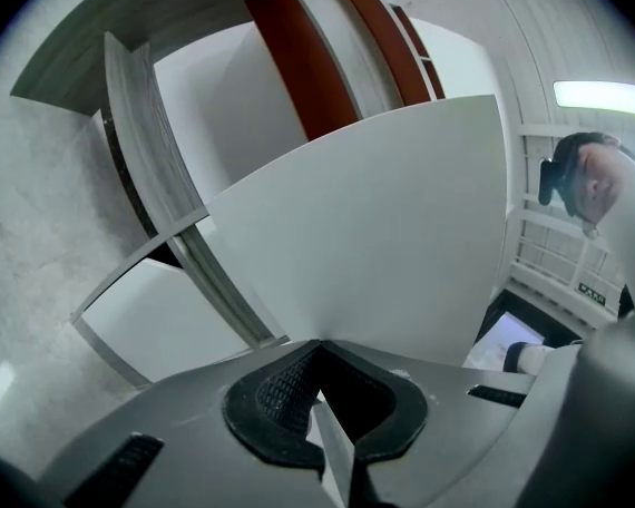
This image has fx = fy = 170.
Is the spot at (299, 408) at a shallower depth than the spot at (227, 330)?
Yep
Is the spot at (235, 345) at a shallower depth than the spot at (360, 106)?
Nope
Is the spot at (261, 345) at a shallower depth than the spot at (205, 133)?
Yep
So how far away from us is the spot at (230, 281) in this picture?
The camera is 7.5 inches from the spot at (230, 281).
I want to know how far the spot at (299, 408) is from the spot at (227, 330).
Roughly 7.0 inches.
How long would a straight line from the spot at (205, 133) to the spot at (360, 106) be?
Just about 18.7 inches.
